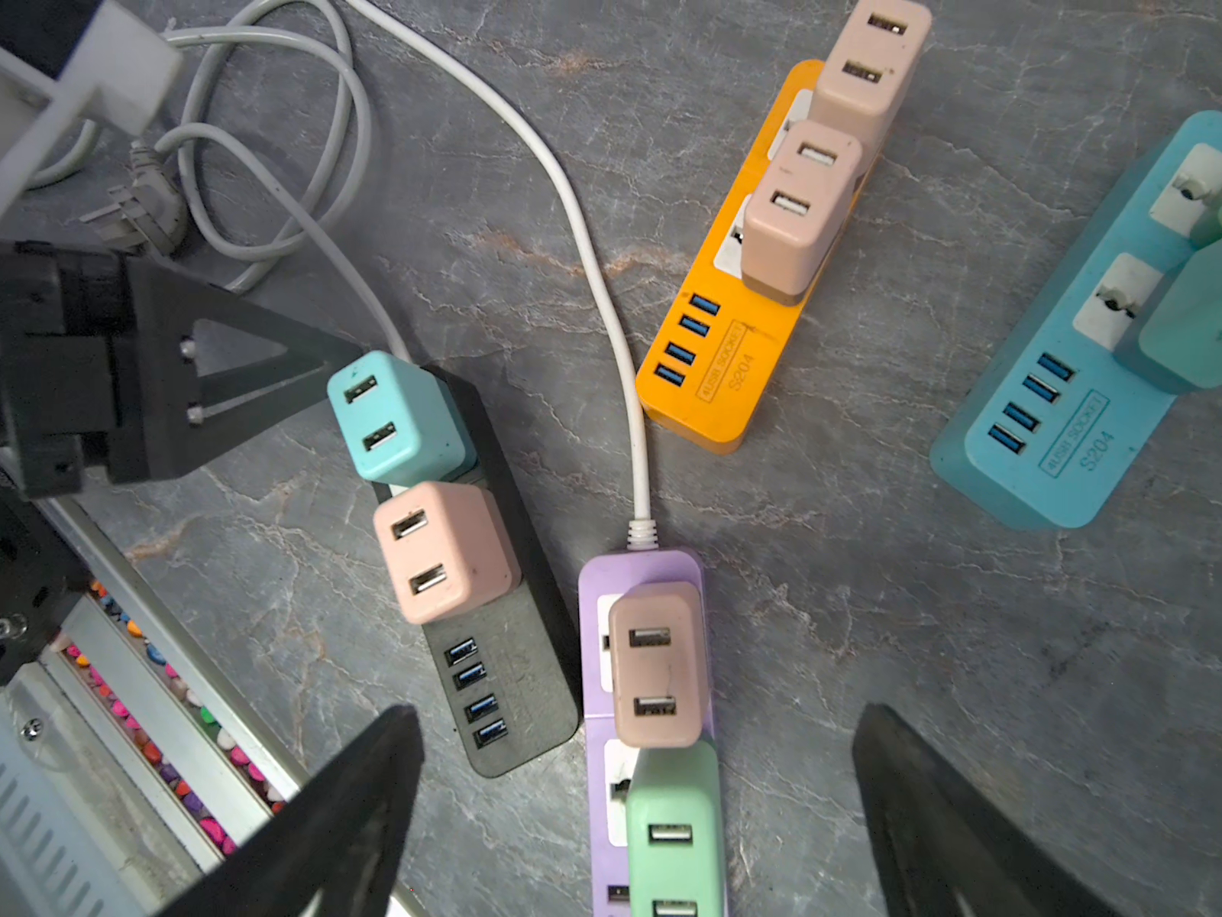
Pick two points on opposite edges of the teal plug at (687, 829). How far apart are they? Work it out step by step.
True size: about 2.7 cm
Opposite edges: (628, 832), (721, 828)
Apparent size = sqrt((721 - 628)^2 + (832 - 828)^2) = 93 px
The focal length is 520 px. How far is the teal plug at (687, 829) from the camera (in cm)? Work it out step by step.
Distance from the camera = focal length * true size / apparent size = 520 * 2.7 / 93 = 15.1 cm
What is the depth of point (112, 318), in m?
0.164
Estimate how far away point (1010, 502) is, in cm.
19.2
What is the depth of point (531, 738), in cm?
19.9
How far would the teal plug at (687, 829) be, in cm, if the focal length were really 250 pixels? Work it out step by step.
Distance from the camera = focal length * true size / apparent size = 250 * 2.7 / 93 = 7.3 cm
